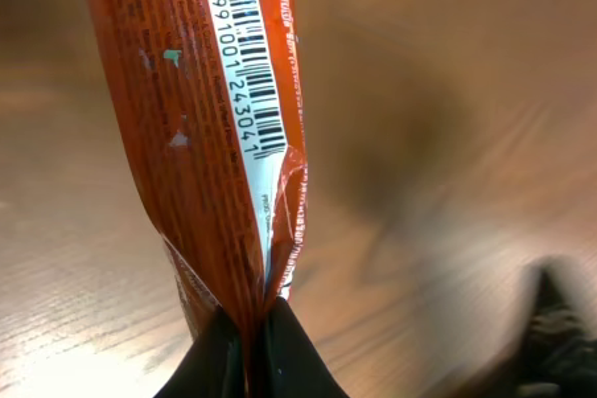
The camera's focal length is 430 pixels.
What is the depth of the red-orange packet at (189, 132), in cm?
8.9
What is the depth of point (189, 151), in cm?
8.6
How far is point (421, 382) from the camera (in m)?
0.398
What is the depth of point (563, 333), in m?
0.196
